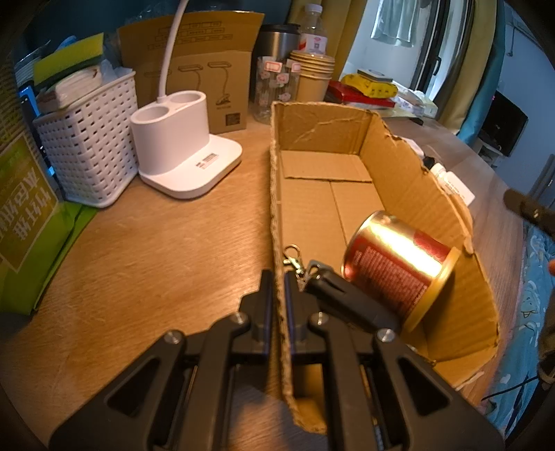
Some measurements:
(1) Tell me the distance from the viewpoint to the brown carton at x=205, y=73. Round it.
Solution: approximately 8 inches
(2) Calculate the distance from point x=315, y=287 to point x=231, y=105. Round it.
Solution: approximately 10 inches
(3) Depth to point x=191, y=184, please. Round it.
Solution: approximately 7 inches
